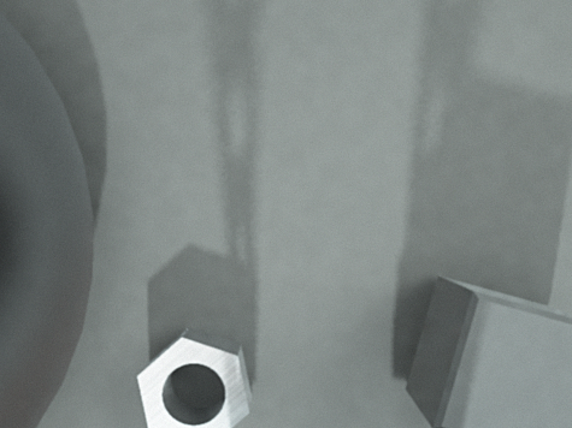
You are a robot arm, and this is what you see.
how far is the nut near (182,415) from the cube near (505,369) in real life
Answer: About 0.08 m.
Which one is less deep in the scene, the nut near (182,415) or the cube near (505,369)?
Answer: The cube.
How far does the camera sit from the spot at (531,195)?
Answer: About 0.17 m.
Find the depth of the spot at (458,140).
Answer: About 0.17 m.
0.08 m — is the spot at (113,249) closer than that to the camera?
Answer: No.
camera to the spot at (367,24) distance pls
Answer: About 0.17 m.
